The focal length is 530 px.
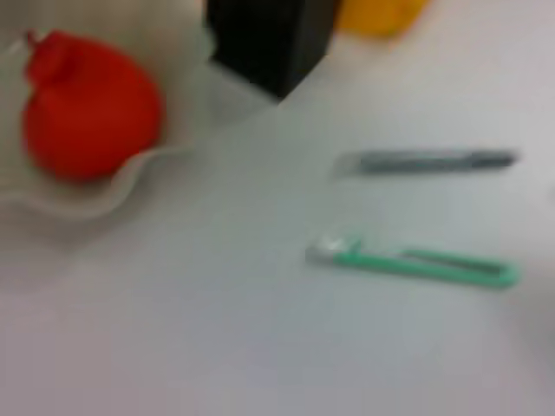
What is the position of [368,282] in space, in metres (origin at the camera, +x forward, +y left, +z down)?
(0.329, -0.060, 0.045)

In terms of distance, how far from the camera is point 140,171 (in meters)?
0.345

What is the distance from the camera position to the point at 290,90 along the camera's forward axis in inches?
15.77

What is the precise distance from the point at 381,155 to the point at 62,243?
22.0cm

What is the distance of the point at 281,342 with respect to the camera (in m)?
0.300

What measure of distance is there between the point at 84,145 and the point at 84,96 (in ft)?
0.090

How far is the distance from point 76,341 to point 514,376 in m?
0.249

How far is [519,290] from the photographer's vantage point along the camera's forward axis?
34.3cm

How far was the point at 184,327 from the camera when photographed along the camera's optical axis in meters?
0.296

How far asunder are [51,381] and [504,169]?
332mm

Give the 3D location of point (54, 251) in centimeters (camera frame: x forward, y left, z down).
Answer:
(30.7, 12.5, 2.4)

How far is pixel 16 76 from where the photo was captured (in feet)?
1.193

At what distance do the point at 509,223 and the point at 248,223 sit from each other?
18.3cm

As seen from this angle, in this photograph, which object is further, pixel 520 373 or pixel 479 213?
pixel 479 213

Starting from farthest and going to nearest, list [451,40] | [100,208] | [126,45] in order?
[451,40] → [126,45] → [100,208]

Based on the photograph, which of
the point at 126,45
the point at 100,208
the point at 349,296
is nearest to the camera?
the point at 100,208

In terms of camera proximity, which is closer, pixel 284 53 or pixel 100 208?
pixel 100 208

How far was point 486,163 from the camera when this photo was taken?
1.246 feet

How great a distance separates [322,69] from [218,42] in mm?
90

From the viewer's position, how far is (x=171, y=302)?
0.302 meters

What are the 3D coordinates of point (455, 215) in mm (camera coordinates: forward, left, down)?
(367, -127, 4)

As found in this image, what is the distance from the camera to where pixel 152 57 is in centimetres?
36.0
